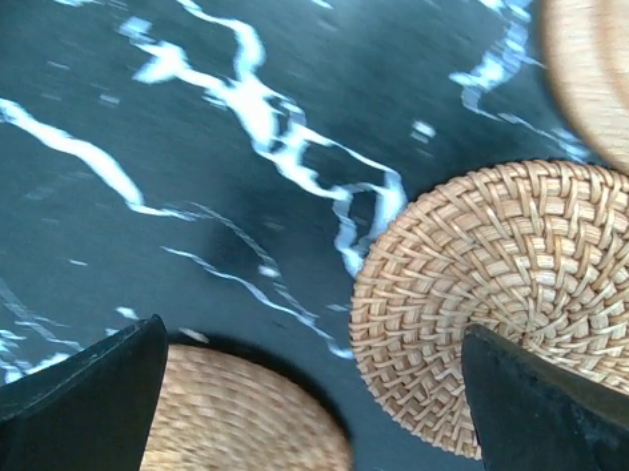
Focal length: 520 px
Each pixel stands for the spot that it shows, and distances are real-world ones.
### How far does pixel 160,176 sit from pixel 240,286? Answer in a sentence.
It's about 4.0 centimeters.

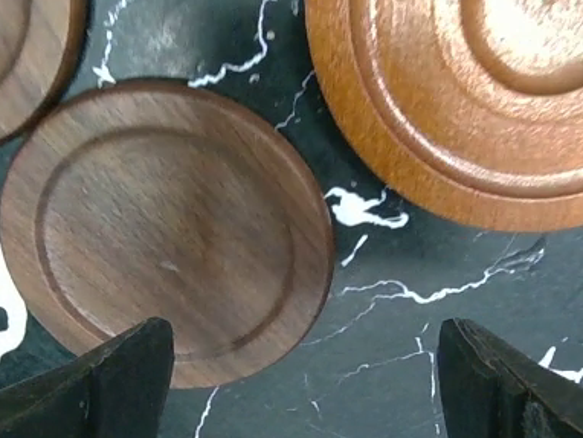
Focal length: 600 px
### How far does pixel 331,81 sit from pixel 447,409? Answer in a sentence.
It's about 8.0 centimeters.

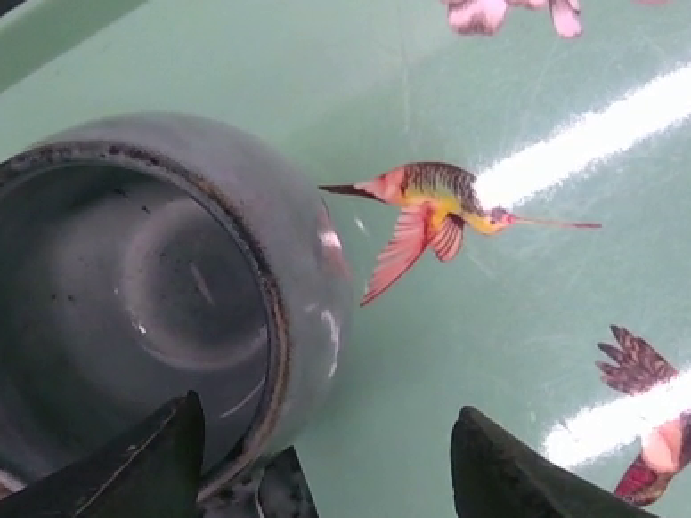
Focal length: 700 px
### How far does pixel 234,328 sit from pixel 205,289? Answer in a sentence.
It's about 1.5 centimeters.

